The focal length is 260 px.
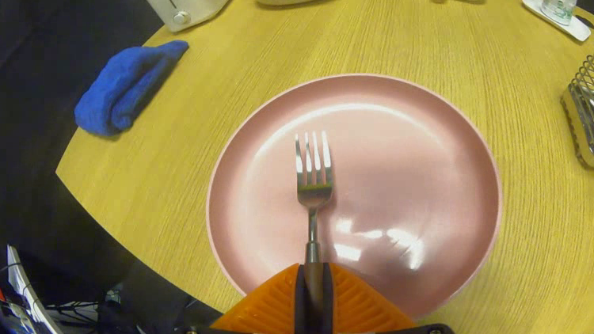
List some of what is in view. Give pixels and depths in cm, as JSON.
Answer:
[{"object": "metal fork", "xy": [314, 187], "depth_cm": 18.0}, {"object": "round pink plate", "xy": [437, 187], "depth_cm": 16.1}]

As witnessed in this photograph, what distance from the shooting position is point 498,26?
0.222 meters

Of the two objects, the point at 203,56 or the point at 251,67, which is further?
the point at 203,56

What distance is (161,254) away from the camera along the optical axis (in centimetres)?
21.2

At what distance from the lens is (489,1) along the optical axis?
253mm

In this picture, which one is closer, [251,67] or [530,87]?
[530,87]

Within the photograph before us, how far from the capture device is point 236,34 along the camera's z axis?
35.1cm

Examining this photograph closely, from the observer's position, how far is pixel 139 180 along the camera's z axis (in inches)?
10.43

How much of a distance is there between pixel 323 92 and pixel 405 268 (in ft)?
0.551

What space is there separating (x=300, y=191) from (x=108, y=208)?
26.6cm

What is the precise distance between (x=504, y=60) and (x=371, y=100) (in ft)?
0.598

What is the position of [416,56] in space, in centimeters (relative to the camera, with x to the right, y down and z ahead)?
(12.5, -13.5, 23.1)

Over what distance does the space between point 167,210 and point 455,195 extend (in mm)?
250

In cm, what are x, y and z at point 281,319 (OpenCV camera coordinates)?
(-0.7, 6.9, 8.6)

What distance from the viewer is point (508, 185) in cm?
14.8

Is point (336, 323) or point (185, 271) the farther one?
point (185, 271)

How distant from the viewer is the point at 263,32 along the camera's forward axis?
1.088 ft

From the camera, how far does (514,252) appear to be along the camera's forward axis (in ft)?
0.404
